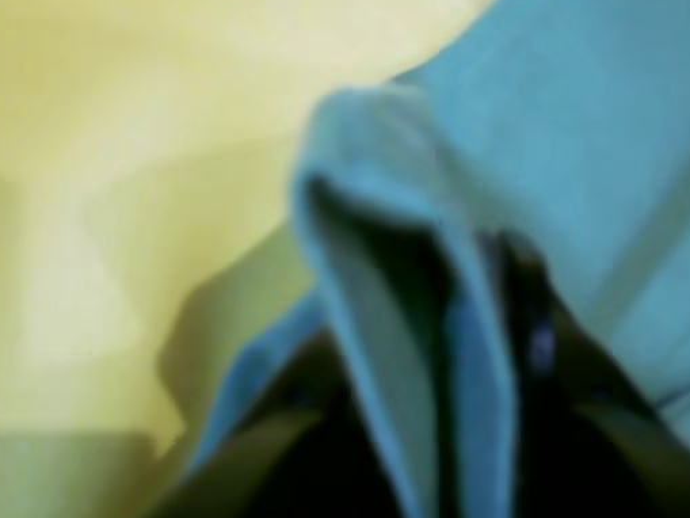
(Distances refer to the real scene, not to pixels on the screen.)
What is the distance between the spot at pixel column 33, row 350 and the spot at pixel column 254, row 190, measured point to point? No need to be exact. 5 cm
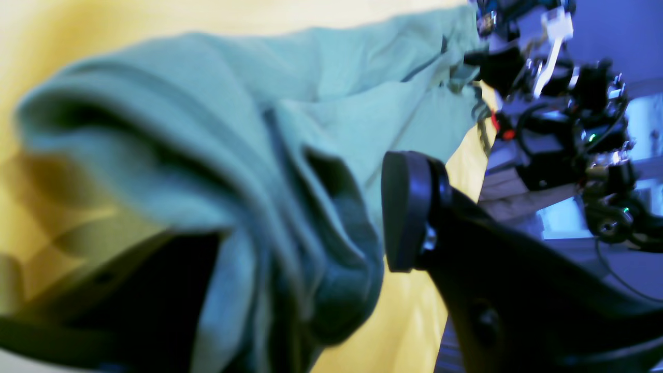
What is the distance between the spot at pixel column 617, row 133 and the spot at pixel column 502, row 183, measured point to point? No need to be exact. 87 cm
